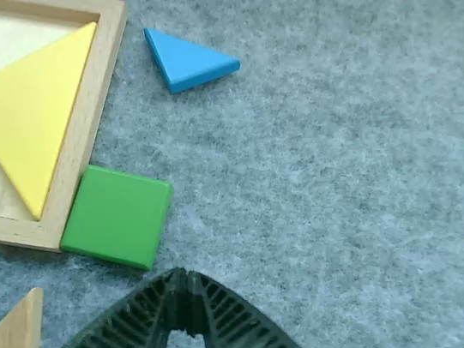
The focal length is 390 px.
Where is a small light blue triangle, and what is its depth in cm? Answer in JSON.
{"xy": [189, 60], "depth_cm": 17.5}
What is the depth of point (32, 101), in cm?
16.4
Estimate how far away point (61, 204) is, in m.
0.152
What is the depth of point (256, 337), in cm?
9.2
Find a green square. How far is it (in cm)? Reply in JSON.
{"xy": [117, 214], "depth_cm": 15.1}
